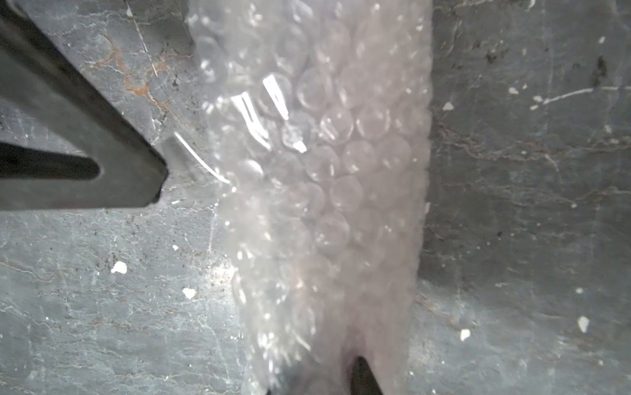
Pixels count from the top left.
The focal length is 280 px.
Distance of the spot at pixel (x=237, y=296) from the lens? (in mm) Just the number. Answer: 163
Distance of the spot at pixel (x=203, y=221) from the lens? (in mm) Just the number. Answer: 164
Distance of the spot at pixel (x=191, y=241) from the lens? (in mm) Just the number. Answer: 168
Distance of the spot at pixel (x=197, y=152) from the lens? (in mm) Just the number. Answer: 161
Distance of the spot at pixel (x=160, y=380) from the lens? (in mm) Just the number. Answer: 184
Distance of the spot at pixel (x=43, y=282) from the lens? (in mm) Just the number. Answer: 202
